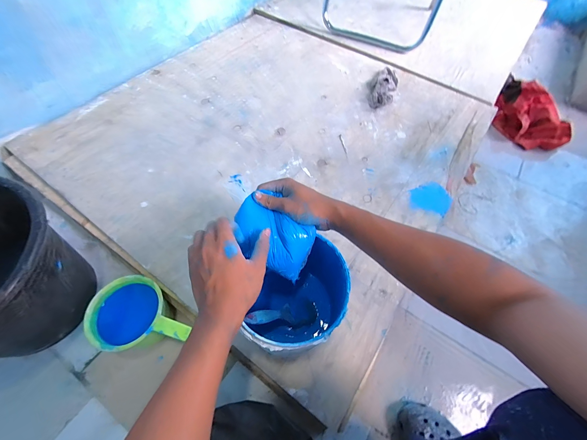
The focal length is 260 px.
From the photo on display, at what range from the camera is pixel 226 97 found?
84.0cm

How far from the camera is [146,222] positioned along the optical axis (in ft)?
2.022

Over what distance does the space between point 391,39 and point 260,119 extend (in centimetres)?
70.1

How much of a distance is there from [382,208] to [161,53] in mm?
902

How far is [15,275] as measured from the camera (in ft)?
1.260

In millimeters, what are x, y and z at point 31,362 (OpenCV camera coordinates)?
(-546, 296, 548)

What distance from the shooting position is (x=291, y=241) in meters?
0.393

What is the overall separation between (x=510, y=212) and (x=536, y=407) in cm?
71.9

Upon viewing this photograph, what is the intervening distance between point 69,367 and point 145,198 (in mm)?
382

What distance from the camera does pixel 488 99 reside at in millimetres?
890

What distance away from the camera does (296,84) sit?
2.951ft

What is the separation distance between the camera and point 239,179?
1.673 ft

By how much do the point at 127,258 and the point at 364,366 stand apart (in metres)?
0.544

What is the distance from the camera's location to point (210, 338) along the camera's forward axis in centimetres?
27.6

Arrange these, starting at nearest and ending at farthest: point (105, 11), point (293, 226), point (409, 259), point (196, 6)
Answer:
point (409, 259) < point (293, 226) < point (105, 11) < point (196, 6)

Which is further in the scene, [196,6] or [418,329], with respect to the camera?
[196,6]

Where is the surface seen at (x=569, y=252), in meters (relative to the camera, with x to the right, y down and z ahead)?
(0.733, 0.086, 0.698)

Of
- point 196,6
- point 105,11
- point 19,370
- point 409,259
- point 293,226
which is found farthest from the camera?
point 196,6

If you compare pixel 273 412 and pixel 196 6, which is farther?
pixel 196 6

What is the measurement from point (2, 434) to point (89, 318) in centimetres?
27.4

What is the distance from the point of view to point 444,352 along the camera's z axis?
579 mm

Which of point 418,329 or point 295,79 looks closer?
point 418,329

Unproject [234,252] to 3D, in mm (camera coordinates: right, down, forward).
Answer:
(-75, 41, 331)
